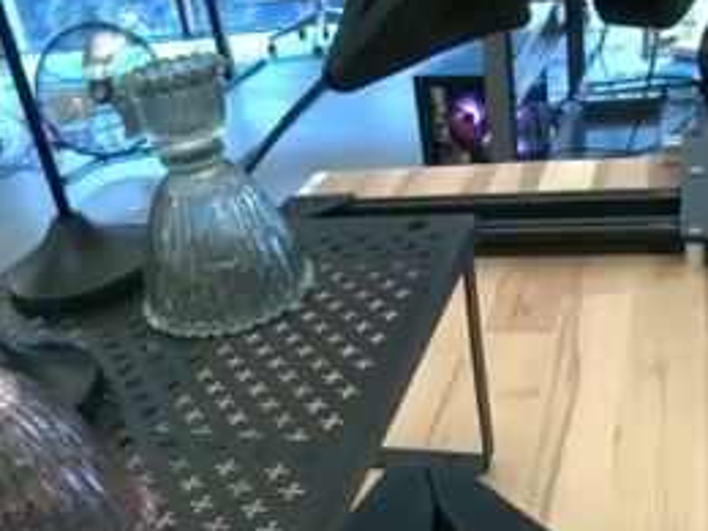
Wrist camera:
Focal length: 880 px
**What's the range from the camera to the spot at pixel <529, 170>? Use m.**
~0.82 meters.

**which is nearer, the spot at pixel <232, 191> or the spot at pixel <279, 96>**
The spot at pixel <232, 191>.

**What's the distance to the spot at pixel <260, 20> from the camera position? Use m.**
~4.95 meters.

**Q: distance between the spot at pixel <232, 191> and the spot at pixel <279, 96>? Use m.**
~4.14 meters.

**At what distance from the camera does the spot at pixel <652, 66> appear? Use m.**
~3.05 meters.

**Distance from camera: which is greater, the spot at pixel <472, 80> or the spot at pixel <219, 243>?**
The spot at pixel <472, 80>.

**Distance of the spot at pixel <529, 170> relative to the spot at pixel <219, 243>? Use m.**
~0.54 meters.

